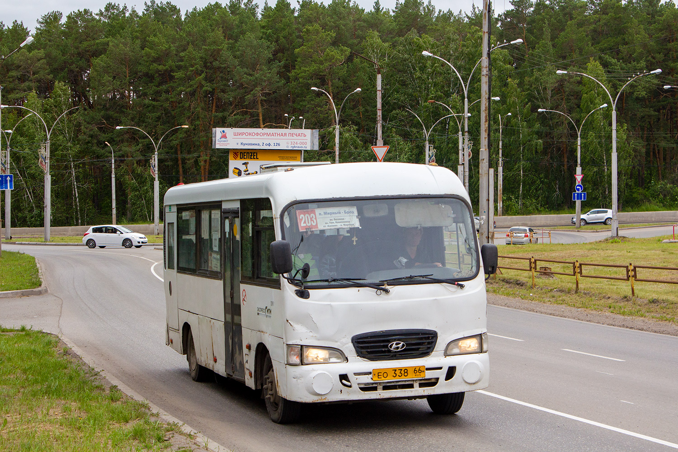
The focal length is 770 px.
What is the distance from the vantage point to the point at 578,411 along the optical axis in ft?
27.3

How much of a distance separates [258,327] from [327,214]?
1.49 m

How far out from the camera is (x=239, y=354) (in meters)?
8.91

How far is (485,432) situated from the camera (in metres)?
7.43

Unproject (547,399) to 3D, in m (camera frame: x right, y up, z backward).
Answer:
(2.42, -2.02, -8.94)

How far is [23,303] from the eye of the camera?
69.9ft

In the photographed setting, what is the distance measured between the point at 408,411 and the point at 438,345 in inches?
57.9

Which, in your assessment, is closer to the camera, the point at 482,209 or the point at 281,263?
the point at 281,263

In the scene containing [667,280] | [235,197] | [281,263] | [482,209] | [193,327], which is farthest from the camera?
[482,209]

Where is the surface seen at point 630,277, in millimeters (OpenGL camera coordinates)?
(7347, -1294, -19375)

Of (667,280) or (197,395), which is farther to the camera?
(667,280)

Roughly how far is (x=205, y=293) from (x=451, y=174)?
368 centimetres

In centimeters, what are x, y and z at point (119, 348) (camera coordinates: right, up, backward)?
(-396, -221, -1387)

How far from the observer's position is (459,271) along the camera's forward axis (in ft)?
25.7

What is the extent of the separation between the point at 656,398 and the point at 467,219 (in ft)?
11.0

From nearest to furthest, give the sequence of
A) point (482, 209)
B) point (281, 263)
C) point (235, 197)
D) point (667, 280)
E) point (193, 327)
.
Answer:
1. point (281, 263)
2. point (235, 197)
3. point (193, 327)
4. point (667, 280)
5. point (482, 209)

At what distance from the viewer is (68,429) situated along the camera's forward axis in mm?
7047

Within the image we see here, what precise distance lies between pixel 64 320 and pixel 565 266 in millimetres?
18060

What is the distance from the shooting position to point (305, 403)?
8398mm

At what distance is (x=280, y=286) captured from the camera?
753cm

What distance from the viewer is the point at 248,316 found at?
8547 mm

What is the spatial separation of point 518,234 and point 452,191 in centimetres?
4280
